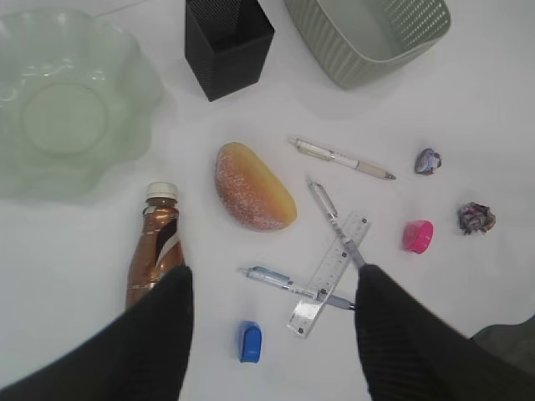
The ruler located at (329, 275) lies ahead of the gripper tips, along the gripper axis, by 0.309m.
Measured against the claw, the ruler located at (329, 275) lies right.
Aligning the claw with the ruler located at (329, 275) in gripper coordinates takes 0.067m right and 0.195m down.
